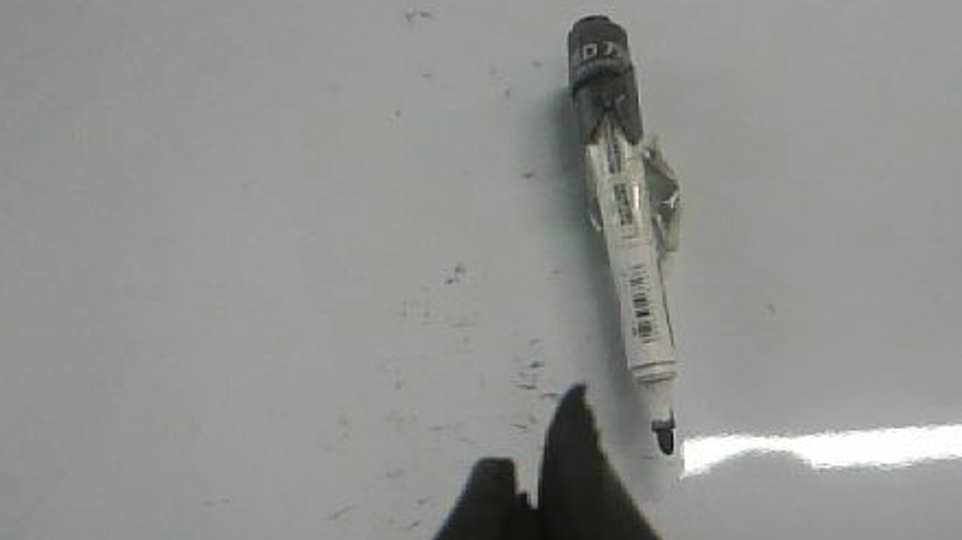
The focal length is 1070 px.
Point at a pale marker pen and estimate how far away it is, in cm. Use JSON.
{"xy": [600, 57], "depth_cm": 32.8}
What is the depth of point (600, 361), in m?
0.34
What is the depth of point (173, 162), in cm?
36.3
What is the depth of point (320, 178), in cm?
35.8
